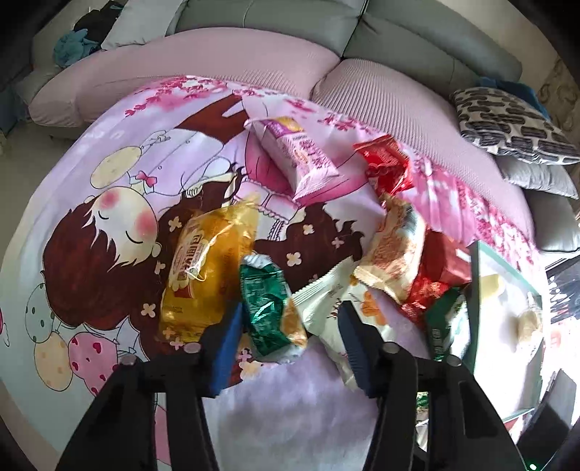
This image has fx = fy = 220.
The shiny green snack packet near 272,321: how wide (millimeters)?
around 26 millimeters
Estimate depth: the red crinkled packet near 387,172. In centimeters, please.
around 22.0 centimeters
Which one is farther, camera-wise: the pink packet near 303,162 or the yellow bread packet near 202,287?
the pink packet
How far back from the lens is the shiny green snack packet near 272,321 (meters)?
around 0.115 meters
